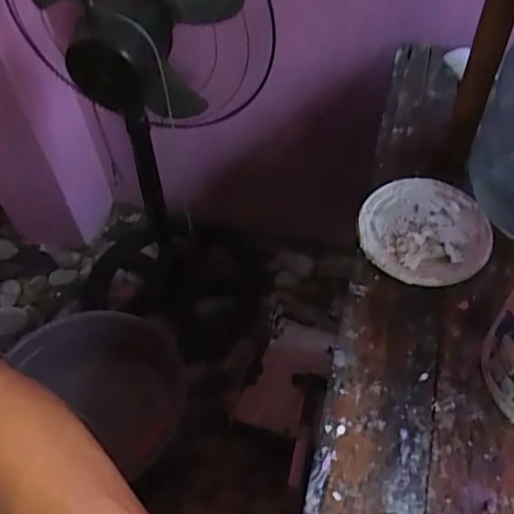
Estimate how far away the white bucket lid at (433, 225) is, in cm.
78.1
